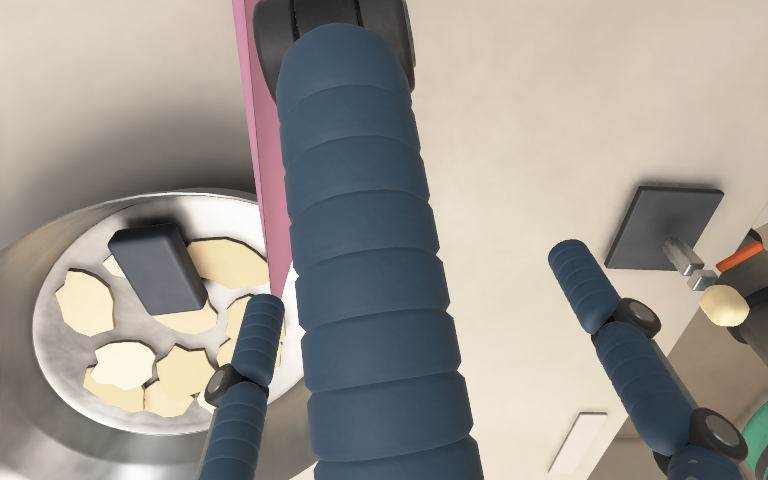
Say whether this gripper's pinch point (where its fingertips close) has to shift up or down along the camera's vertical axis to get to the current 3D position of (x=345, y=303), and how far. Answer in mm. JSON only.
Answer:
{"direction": "down", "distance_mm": 18}

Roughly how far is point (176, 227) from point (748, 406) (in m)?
2.75

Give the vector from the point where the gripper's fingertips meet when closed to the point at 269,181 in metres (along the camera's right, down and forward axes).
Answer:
(-0.064, -0.018, 0.074)

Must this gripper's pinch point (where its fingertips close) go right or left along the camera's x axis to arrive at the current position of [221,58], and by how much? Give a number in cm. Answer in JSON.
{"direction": "left", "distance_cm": 17.5}

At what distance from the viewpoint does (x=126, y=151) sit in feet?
1.84

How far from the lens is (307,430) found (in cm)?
77.2

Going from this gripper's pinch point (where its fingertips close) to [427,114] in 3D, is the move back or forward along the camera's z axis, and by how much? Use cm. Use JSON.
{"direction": "forward", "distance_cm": 37.1}

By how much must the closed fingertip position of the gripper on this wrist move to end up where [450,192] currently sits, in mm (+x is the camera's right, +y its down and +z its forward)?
(79, -48, 434)

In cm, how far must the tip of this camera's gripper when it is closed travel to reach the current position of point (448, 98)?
39.4

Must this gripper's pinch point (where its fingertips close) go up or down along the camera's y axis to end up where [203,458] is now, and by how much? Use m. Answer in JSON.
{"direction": "down", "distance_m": 0.081}

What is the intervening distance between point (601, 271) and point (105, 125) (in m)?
0.56

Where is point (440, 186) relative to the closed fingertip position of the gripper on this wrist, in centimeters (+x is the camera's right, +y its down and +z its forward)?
(6.6, -5.5, 42.8)

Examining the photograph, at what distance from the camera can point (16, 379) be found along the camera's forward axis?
28.91 inches

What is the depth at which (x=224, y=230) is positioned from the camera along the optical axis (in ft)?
2.06

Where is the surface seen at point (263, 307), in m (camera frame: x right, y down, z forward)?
(-0.048, 0.027, 0.190)

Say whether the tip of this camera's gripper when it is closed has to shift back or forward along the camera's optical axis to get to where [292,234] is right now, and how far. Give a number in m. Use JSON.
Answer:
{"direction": "back", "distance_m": 0.125}

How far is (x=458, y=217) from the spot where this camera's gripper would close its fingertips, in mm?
468

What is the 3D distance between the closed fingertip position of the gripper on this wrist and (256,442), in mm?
91

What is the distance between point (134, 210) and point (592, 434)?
906mm

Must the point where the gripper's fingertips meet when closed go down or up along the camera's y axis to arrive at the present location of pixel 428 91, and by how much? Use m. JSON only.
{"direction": "up", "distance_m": 0.152}
